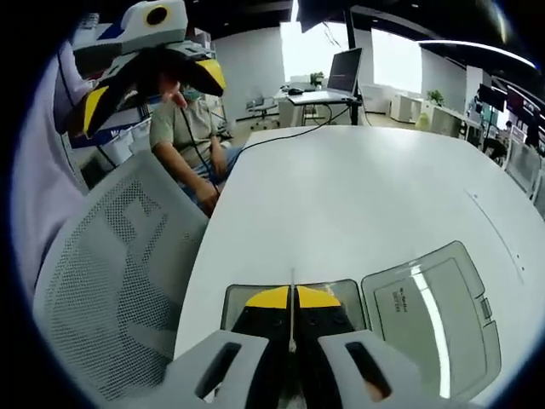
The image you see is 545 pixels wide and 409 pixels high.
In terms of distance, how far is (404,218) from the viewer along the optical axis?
0.806 feet

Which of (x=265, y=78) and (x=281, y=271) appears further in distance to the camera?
(x=265, y=78)

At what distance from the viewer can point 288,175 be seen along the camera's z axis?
370mm

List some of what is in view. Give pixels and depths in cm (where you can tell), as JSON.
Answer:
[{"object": "white table", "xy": [366, 187], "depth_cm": 31.6}, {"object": "open clear box", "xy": [426, 315]}]

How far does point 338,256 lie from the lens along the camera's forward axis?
0.213 meters

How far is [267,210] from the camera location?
29.4 cm

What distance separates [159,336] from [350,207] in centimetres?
34.1

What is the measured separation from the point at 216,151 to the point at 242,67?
3787 millimetres

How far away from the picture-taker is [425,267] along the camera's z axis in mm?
124

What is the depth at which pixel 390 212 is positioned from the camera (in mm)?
260

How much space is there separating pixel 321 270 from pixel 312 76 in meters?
2.941

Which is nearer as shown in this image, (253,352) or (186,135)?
(253,352)

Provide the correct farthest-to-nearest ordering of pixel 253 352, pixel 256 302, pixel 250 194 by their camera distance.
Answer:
pixel 250 194
pixel 256 302
pixel 253 352

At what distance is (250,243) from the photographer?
243mm

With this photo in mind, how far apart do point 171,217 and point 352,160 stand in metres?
0.395

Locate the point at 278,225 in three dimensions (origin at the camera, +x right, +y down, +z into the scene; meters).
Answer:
(-0.011, 0.026, 0.265)

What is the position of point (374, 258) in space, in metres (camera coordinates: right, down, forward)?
(0.112, 0.065, 0.202)

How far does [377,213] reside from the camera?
263mm
